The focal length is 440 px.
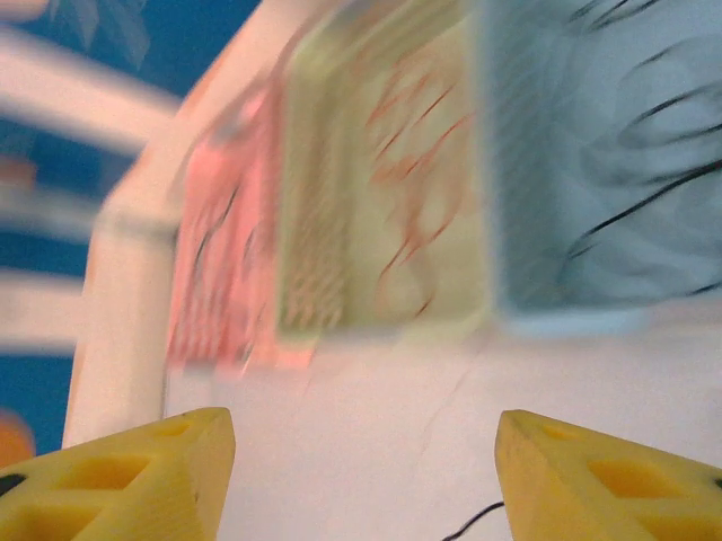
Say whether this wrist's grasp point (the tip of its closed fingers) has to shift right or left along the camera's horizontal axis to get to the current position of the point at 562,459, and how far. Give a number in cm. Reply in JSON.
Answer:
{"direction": "right", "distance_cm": 3.1}

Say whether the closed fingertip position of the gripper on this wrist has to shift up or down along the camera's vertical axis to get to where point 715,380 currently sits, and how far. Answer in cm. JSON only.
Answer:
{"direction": "down", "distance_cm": 2.1}

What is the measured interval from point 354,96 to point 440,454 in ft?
1.166

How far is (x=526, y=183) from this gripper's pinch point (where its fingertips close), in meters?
0.216

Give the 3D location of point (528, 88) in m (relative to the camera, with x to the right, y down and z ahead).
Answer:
(0.112, -0.121, 0.291)

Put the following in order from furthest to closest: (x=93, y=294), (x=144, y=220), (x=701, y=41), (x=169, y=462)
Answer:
(x=144, y=220)
(x=93, y=294)
(x=701, y=41)
(x=169, y=462)

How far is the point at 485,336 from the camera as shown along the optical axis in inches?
12.61

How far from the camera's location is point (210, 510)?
3.25 inches

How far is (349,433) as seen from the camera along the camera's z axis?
40.8 cm

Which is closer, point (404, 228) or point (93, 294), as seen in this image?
point (404, 228)

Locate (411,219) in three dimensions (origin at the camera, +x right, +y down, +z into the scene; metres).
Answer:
(0.046, -0.045, 0.391)

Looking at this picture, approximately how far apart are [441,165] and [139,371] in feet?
2.327

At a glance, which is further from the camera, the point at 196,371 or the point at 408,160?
the point at 196,371

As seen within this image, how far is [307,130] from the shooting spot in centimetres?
43.8

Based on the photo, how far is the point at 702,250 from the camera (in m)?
0.231

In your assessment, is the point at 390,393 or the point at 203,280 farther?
the point at 203,280

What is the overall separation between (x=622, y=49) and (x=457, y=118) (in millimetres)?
126

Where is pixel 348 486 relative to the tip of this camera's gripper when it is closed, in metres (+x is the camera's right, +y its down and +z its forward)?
(-0.011, 0.161, 0.304)

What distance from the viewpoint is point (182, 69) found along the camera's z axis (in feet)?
1.580

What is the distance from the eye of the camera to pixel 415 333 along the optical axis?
0.263 m

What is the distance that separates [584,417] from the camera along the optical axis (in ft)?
0.859

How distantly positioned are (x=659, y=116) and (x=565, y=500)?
10.61 inches

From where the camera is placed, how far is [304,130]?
43.6cm

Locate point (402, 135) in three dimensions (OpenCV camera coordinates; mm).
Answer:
(41, -127, 416)

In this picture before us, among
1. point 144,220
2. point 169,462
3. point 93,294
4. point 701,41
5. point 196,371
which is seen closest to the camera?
point 169,462

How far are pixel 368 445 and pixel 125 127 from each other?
1.641 feet

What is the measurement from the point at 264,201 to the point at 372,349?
0.178 metres
